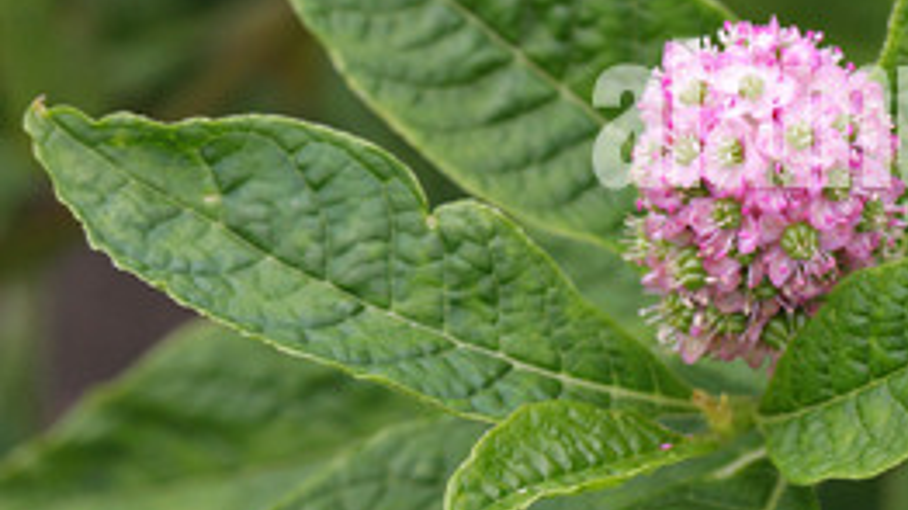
<question>Say how far the broad green leaf at (x=341, y=258) is from the spot at pixel (x=729, y=234).</question>
<answer>roughly 1.9 inches</answer>
<question>Range to the broad green leaf at (x=341, y=258)?</question>
<answer>Approximately 13.8 inches.</answer>
<question>So how far away from us is the spot at pixel (x=788, y=268) in this picture?</question>
<answer>I'd say 13.8 inches.</answer>
<question>Camera-to-spot at pixel (x=840, y=147) range?</question>
<answer>Its depth is about 13.5 inches.</answer>
<question>Compute the depth of the spot at pixel (x=802, y=133) in camera coordinates.</question>
<answer>Maybe 13.4 inches.</answer>
